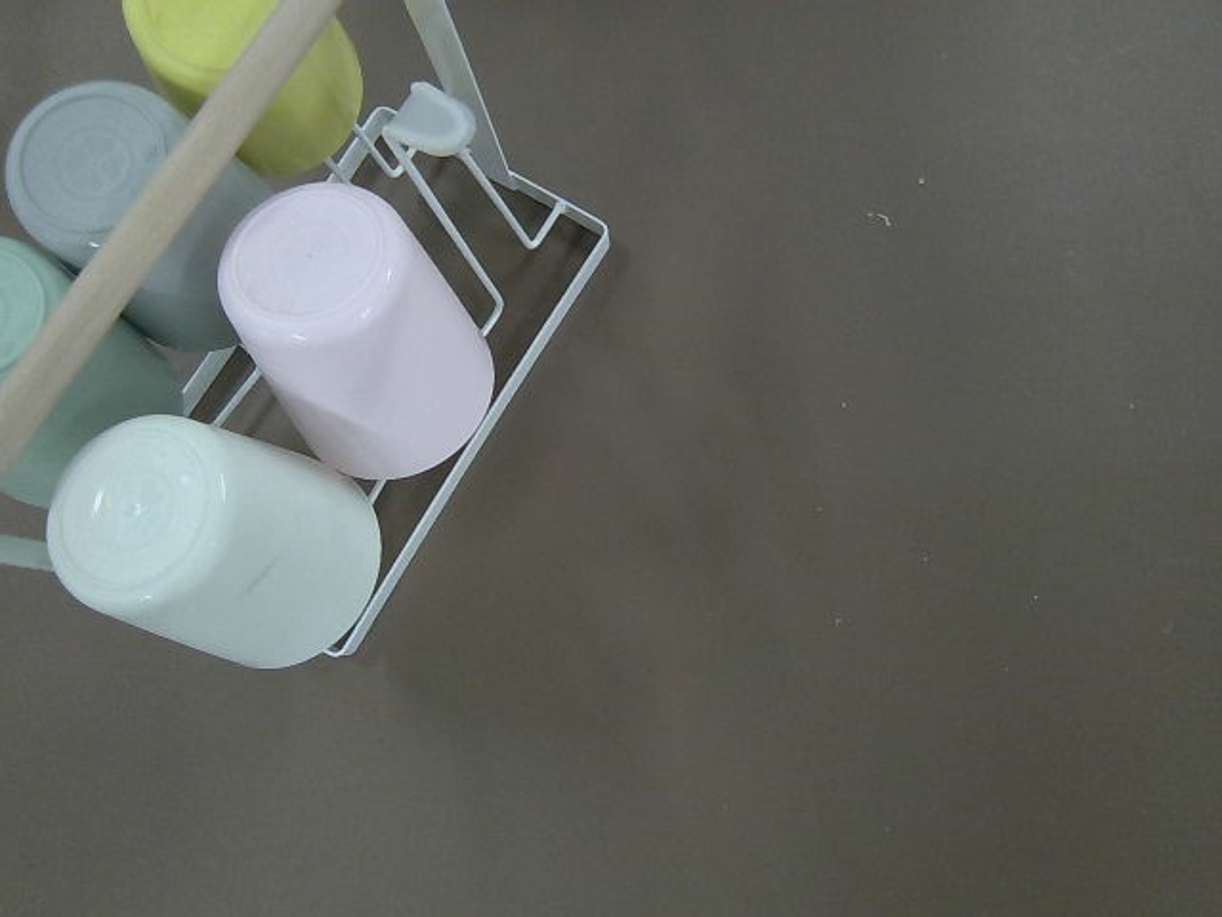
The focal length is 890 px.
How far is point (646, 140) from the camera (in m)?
0.431
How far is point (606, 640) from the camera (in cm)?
38.7
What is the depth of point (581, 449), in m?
0.404
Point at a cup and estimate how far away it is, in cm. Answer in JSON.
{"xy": [205, 535], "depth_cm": 24.1}
